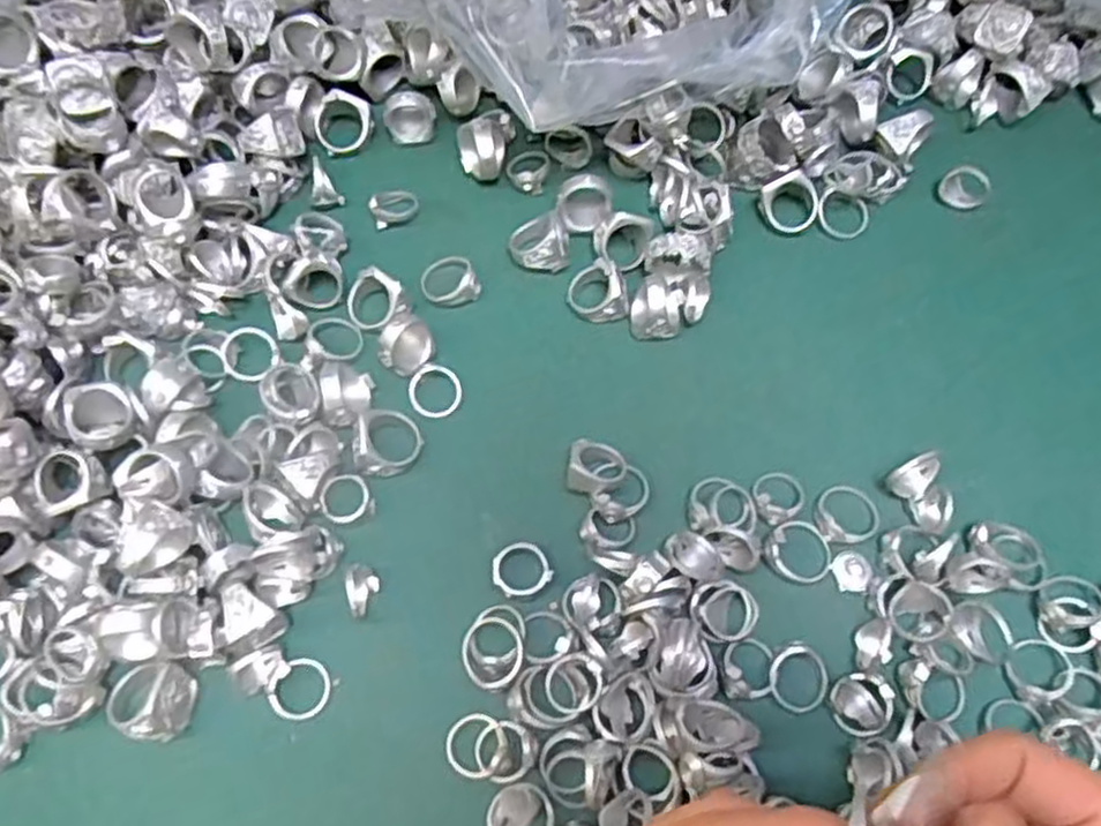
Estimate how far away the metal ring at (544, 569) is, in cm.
33.9
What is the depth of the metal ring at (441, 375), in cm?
36.8
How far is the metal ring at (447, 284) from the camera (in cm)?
39.0
